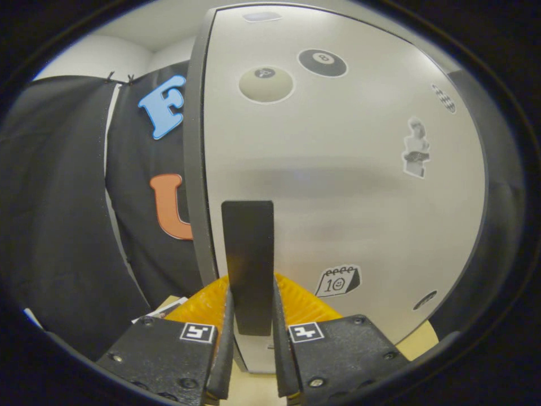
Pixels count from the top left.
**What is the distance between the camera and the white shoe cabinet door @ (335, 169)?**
15.0 cm.

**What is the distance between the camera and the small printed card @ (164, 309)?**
45.1 cm.

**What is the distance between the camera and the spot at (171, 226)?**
62.7 cm.

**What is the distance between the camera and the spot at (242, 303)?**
11.4 cm.

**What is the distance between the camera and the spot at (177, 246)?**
63.5 cm.

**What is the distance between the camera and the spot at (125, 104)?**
60.0 cm.

